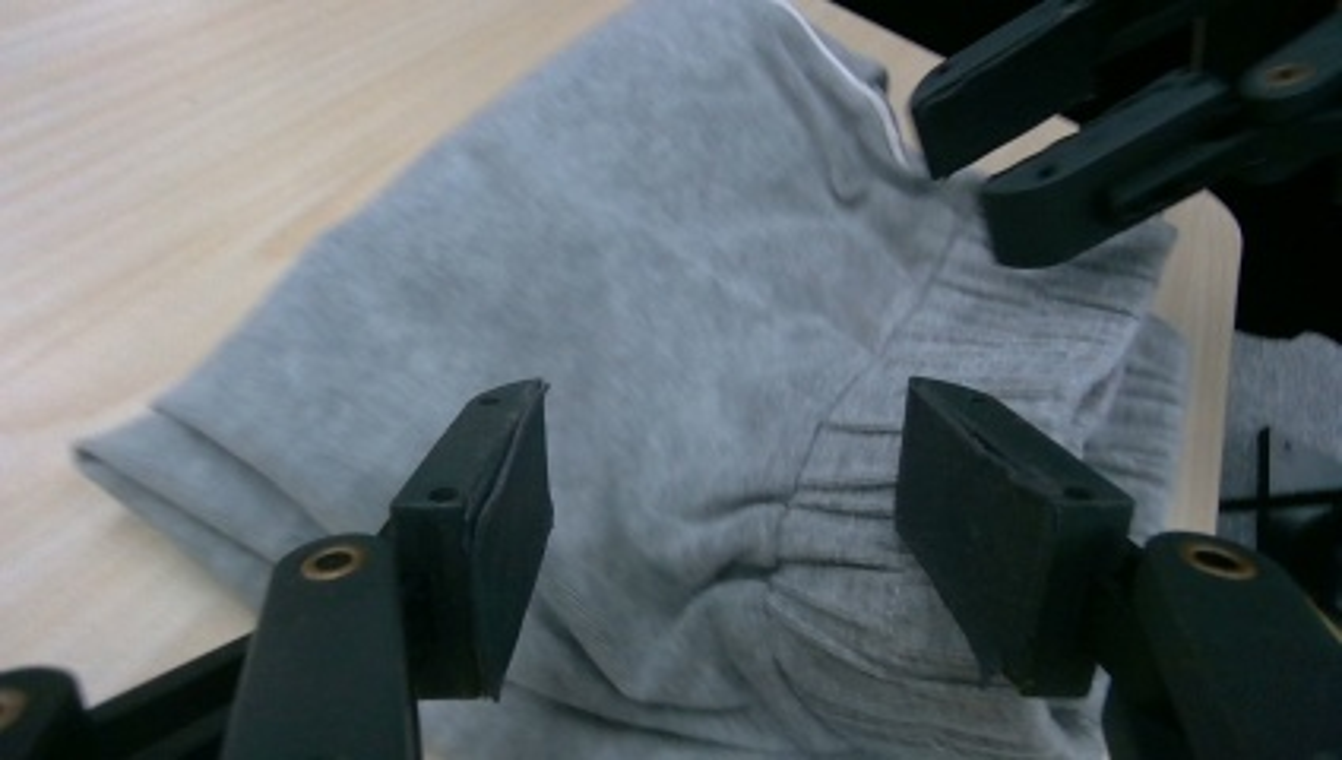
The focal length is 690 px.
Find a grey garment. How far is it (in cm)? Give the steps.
Position in the image: (666, 318)
Edge pixels: (185, 380), (1185, 380)
Apparent size = 1185 - 185 = 1000 px
Physical size ≈ 25.0 cm
Distance from the camera = focal length × physical size / apparent size = 690 × 25.0 / 1000 = 17.2 cm
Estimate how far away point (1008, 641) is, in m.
0.08
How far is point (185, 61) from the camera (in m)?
0.22
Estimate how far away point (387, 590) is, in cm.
6.1
